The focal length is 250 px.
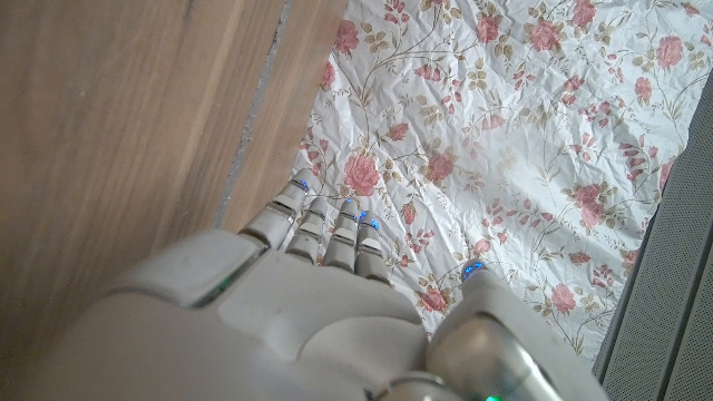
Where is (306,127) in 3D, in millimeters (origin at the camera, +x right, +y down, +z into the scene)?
(-112, -158, 520)

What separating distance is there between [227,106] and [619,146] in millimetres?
764

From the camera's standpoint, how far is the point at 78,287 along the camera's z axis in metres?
0.132

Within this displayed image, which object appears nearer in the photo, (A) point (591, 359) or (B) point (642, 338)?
(A) point (591, 359)

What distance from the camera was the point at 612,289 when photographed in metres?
0.591

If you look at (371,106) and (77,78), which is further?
(371,106)

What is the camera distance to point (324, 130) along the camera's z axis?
20.60 inches

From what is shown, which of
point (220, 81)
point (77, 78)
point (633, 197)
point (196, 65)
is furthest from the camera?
point (633, 197)

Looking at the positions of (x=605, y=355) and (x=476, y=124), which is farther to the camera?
(x=605, y=355)

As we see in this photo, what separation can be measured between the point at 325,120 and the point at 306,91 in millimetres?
90

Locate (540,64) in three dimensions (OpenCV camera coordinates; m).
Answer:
(0.380, -0.283, 0.526)

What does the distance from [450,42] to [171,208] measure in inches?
22.21

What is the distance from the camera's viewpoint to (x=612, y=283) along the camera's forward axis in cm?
59.0

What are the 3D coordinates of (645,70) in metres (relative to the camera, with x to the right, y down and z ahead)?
(0.631, -0.284, 0.554)

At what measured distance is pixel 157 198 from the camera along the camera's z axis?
0.548ft

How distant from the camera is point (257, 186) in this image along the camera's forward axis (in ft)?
1.154

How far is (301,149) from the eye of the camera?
1.714ft

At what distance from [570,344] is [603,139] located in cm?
44.1

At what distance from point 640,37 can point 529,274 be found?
0.529m

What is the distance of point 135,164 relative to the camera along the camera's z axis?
0.463ft

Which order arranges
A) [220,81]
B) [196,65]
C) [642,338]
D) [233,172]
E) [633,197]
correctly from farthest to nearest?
1. [642,338]
2. [633,197]
3. [233,172]
4. [220,81]
5. [196,65]

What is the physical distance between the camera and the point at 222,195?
10.02 inches

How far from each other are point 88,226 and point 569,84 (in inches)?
29.74
